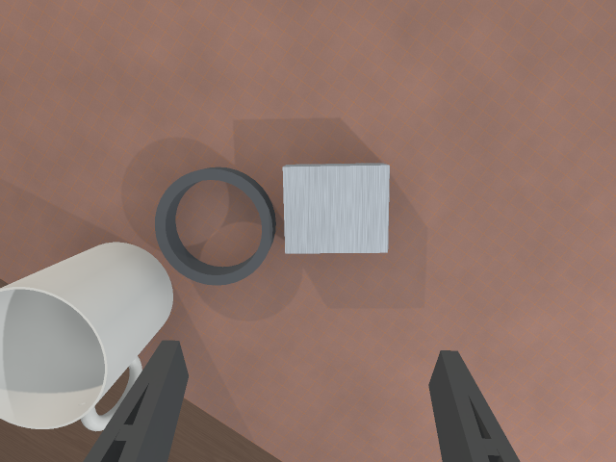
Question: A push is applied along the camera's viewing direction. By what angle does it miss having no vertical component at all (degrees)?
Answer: 78

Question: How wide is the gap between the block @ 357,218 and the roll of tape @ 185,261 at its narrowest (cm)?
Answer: 1.0

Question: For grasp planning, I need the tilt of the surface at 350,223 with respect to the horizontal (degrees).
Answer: 0

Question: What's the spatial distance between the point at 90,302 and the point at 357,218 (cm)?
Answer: 18.6

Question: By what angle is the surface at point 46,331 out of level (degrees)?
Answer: 89

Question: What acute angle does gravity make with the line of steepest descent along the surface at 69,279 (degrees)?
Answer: 0

